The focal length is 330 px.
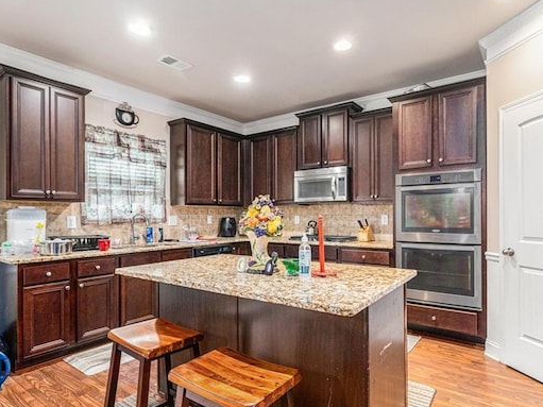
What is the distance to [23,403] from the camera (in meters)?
2.34

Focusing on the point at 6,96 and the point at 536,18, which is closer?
the point at 536,18

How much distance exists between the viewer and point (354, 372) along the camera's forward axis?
1498 millimetres

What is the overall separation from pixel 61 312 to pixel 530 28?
4498 millimetres

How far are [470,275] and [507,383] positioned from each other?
929 millimetres

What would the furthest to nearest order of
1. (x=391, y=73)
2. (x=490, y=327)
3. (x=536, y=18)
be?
1. (x=391, y=73)
2. (x=490, y=327)
3. (x=536, y=18)

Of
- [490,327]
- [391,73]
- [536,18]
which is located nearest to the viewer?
[536,18]

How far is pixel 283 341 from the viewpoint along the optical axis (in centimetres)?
171

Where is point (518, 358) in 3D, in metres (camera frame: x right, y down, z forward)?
(1.95, 1.23, 2.59)

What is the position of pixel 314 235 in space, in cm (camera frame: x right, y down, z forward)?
(60, 44, 465)

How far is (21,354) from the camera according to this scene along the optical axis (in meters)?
2.78

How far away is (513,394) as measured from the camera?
2.26 metres

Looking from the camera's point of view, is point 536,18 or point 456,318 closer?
point 536,18

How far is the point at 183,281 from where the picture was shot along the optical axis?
1.85 m

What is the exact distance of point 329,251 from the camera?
13.2ft

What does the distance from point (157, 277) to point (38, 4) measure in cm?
218

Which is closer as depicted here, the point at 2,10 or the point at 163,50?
the point at 2,10

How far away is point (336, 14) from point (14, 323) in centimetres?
355

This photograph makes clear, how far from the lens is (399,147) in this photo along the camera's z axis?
3.62 meters

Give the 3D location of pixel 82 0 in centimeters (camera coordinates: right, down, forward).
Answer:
(-134, -144, 239)

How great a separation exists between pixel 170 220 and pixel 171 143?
1.05 m

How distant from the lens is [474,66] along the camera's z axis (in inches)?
134

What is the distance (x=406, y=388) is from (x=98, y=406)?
2006 millimetres
